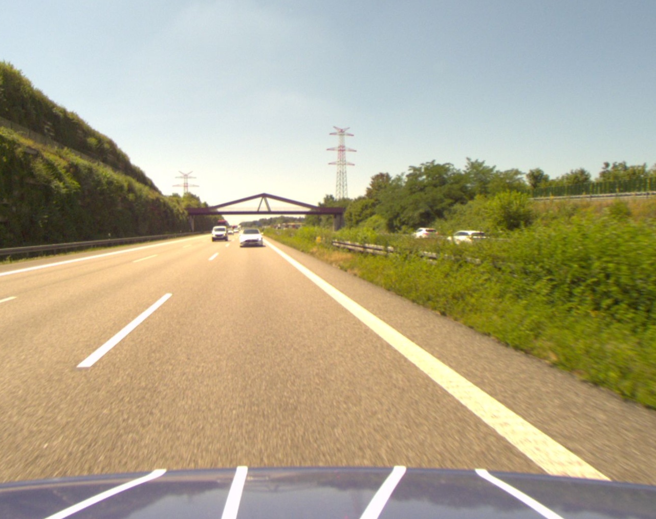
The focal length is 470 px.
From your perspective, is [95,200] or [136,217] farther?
[136,217]

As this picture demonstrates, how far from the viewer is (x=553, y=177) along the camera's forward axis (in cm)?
7795

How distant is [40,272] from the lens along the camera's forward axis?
17357 mm

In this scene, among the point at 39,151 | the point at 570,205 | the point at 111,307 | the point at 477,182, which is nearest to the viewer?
the point at 111,307

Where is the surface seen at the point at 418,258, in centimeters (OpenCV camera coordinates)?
(220, -6, 1291)

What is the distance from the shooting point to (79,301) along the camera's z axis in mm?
10207

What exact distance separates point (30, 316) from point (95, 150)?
65503 mm

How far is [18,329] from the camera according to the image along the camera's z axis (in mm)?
7316

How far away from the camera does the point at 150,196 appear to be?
71467 millimetres

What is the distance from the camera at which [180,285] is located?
519 inches

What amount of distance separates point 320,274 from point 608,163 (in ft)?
194

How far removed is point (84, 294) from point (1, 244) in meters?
20.9

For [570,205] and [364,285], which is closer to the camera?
[364,285]

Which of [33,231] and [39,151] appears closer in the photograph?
[33,231]

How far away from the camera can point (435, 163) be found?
7967 cm

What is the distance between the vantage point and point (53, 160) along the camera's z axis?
119 feet

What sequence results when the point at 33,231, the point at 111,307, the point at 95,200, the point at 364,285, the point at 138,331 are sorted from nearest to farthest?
the point at 138,331 < the point at 111,307 < the point at 364,285 < the point at 33,231 < the point at 95,200

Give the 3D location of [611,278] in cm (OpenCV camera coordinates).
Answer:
(345, 22, 670)

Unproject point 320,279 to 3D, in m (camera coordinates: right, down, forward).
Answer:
(-0.39, 0.58, 14.01)

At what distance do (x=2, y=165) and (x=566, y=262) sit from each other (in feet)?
110

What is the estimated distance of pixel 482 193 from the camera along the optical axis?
3051 inches

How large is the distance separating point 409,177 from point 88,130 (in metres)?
51.9

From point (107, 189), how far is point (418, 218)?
44.4 metres
